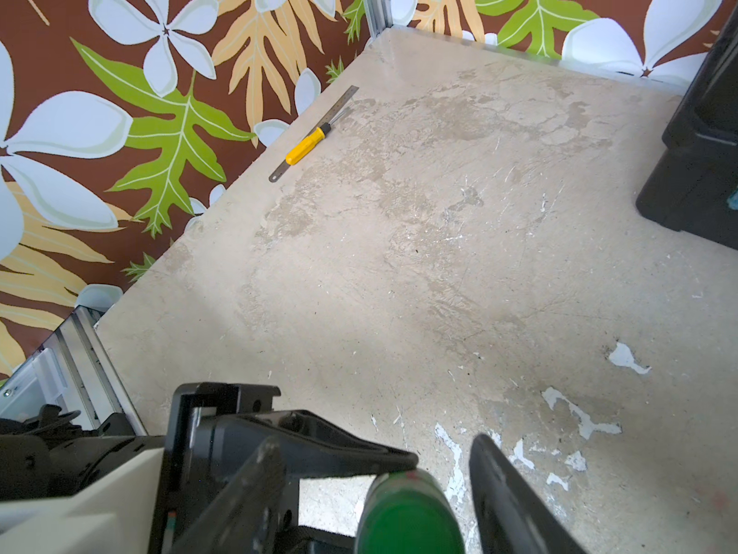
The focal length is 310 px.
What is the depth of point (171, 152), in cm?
47.7
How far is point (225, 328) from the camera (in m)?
0.406
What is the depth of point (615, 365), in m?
0.283
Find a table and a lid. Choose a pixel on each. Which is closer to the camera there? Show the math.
Table: pixel (460, 240), depth ~ 37.4 cm
Lid: pixel (412, 513), depth ~ 9.3 cm
Comparison: 9.3 < 37.4
Closer: lid
